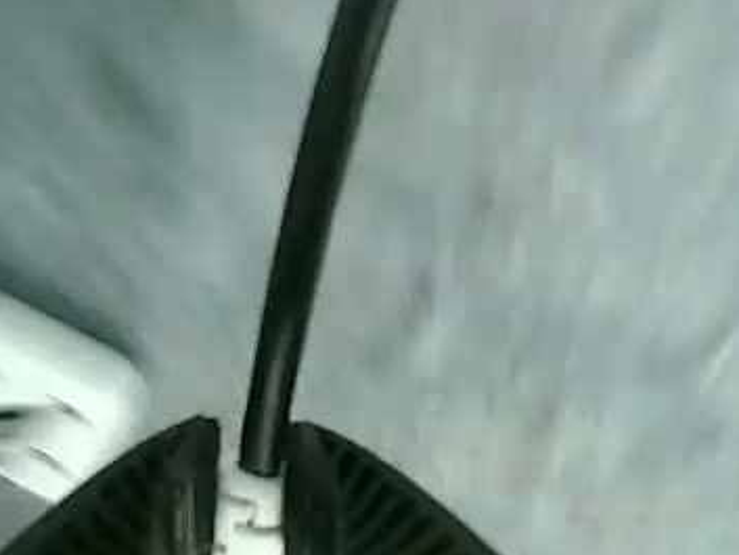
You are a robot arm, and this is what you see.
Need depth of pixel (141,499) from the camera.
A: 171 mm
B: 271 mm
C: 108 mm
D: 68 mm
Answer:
C
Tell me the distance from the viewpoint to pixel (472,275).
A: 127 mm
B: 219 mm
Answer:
B
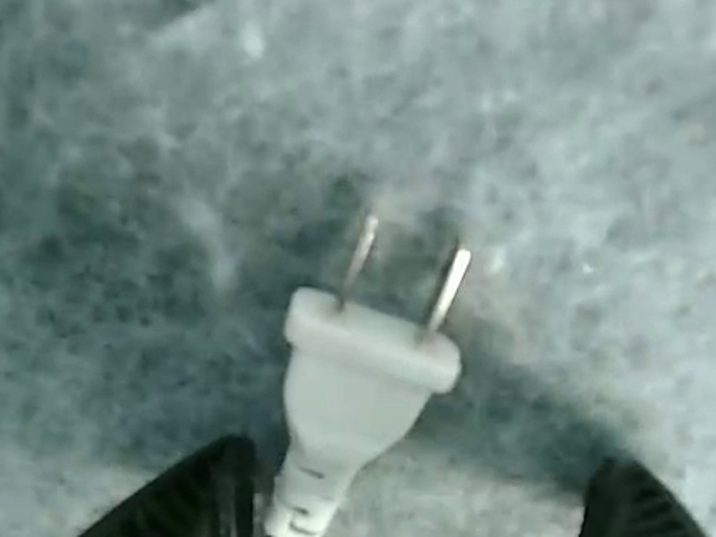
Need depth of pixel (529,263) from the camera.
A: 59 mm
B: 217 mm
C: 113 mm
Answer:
C
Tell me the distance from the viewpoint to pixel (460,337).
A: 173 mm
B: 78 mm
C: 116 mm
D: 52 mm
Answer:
C
